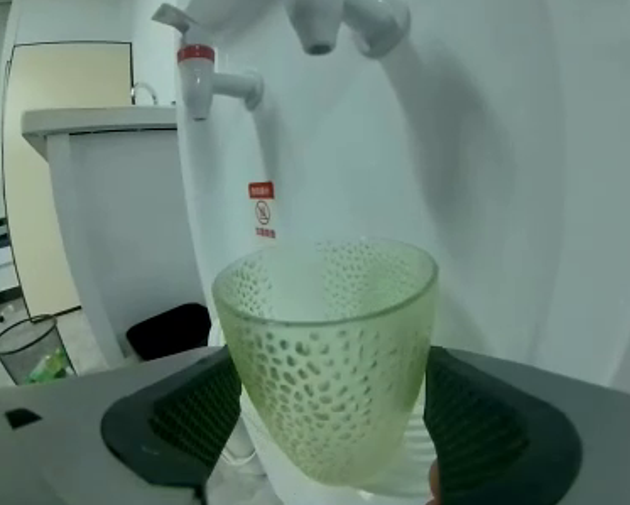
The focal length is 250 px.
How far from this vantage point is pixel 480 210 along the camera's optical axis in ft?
0.308

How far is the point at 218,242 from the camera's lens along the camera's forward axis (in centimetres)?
23.2

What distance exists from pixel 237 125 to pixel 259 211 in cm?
7.1

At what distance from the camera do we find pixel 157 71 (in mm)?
1003

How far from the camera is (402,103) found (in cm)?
9.9

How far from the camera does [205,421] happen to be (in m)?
0.072

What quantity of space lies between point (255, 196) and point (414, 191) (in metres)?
0.124

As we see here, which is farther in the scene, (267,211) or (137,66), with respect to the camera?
(137,66)

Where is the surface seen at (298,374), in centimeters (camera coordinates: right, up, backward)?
(-0.5, -3.2, -6.5)

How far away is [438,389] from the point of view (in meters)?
0.078

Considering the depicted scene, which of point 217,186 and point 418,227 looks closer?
point 418,227

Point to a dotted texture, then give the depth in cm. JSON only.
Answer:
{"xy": [326, 358], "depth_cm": 6.2}

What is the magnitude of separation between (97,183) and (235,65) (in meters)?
0.526

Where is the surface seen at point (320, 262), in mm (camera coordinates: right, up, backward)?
(2, -4, -109)

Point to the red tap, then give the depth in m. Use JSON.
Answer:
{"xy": [203, 76], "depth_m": 0.129}

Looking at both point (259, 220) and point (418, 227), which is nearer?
point (418, 227)

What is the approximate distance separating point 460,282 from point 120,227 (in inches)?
26.95

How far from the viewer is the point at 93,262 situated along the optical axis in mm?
487

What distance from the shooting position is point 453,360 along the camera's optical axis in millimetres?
77
